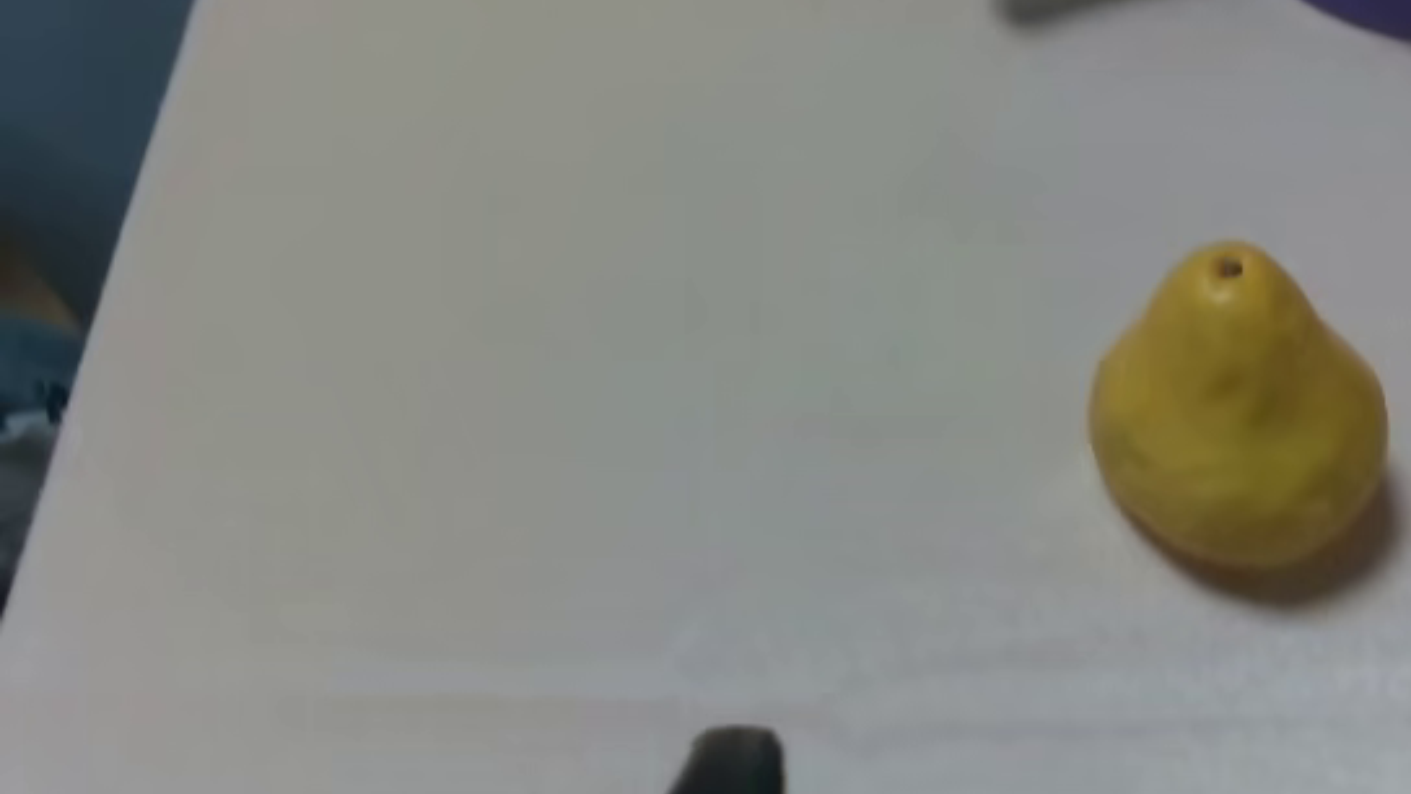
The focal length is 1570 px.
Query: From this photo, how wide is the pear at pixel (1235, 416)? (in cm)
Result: 6.8 cm
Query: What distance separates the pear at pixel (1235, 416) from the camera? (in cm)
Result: 35.1 cm
